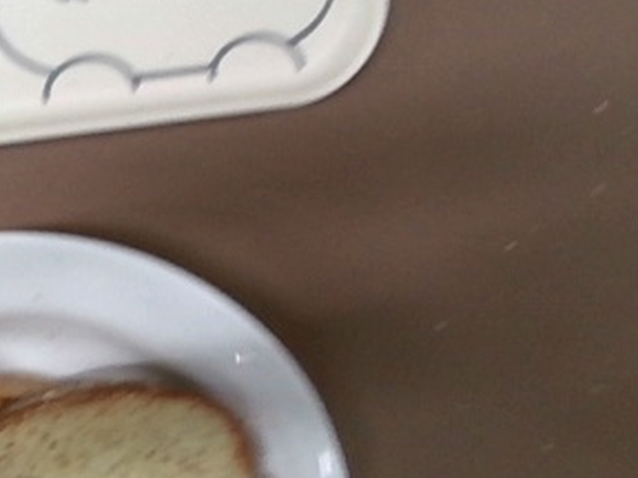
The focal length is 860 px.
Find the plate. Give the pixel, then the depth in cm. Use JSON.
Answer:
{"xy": [140, 284], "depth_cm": 26.8}

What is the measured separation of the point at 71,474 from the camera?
0.26 meters

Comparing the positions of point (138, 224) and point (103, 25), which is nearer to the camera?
point (103, 25)

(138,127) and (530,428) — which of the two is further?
(530,428)

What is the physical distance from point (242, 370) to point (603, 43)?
16.9cm

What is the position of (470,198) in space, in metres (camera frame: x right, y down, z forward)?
(0.053, -0.015, 0.319)

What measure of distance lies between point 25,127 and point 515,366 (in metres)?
0.20

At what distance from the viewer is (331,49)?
29.2 centimetres

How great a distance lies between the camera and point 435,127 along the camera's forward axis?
31.0 cm

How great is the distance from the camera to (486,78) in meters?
0.31

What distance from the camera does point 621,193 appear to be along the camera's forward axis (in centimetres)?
33.0

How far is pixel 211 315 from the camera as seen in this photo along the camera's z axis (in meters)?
0.27

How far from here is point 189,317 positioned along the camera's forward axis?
0.28m

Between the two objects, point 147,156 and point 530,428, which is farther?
point 530,428

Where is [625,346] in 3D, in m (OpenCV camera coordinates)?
(0.115, 0.041, 0.345)

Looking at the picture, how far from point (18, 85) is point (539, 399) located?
0.23m

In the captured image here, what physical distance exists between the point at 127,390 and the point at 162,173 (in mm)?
76

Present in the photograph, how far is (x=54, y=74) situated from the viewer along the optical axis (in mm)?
275
